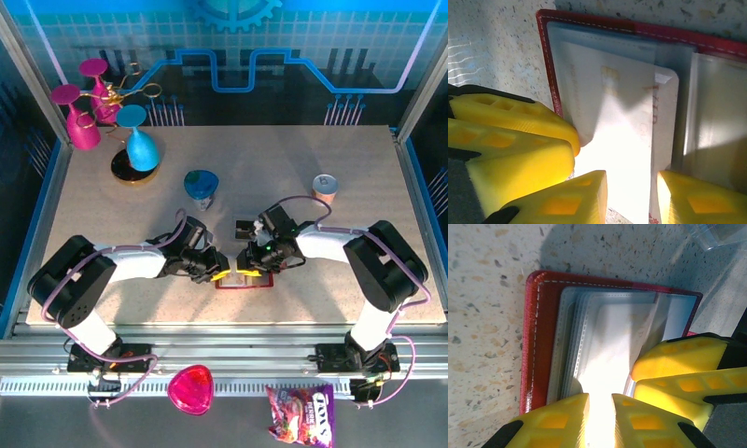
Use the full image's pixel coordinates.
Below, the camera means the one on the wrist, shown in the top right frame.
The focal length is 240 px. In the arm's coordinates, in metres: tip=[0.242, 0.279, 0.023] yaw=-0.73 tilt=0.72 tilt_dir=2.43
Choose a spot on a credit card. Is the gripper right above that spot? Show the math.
Credit card: pixel (635, 122)
Going straight down, the gripper lands at: (644, 171)
Offset right in the picture: about -0.005 m
Offset up in the picture: about 0.022 m
Picture right, in the arm's axes = (cos(yaw), sin(yaw)) = (cos(-0.73), sin(-0.73)) = (0.745, -0.667)
Picture up, in the arm's axes = (-sin(yaw), cos(yaw)) = (0.667, 0.745)
Move = offset right * picture right + offset up * picture up = -0.005 * (0.745, -0.667) + 0.022 * (0.667, 0.745) = (0.011, 0.020) m
Target = tip + move = (0.242, 0.279) + (0.011, 0.020) = (0.253, 0.299) m
Distance to move = sqrt(0.011^2 + 0.020^2) = 0.023 m
Lined up (within 0.02 m)? 0.023 >= 0.02, so no
